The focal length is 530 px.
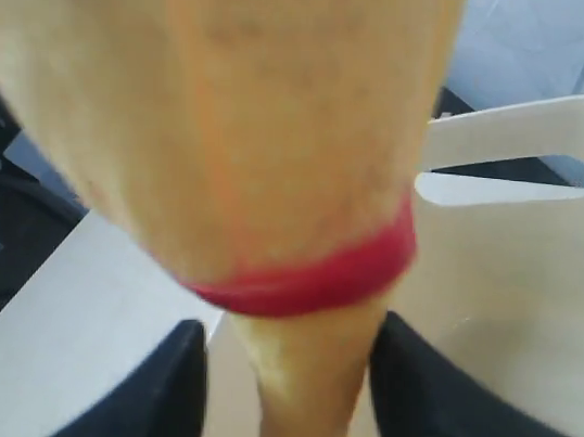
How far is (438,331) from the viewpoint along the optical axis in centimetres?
31.8

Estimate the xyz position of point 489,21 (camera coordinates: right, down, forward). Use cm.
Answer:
(17.6, -17.7, 48.5)

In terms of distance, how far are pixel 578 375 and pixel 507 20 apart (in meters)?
0.33

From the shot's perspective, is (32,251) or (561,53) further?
(32,251)

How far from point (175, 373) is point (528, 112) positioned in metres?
0.18

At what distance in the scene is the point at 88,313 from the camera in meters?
0.59

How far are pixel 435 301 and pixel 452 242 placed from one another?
0.139 feet

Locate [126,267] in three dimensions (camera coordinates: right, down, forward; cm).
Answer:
(-19.0, 5.6, 61.2)

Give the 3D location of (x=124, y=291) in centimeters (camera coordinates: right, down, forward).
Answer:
(-18.3, 7.9, 58.2)

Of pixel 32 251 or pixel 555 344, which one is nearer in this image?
pixel 555 344

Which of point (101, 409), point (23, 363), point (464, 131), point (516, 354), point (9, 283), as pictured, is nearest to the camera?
point (101, 409)

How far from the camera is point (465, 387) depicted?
85mm

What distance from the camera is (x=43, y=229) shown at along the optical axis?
169.3 centimetres

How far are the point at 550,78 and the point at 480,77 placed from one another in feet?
0.26

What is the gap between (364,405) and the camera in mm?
241

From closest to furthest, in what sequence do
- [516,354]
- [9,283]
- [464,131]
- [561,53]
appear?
[464,131], [516,354], [561,53], [9,283]

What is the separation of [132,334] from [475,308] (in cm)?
34.1

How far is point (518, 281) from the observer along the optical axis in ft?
0.95

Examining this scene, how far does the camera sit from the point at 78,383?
1.707 ft

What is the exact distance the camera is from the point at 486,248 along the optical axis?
28.7 cm

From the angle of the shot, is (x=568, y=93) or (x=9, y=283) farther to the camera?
(x=9, y=283)

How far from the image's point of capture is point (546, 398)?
0.868 feet

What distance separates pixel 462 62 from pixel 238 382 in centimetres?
44.1
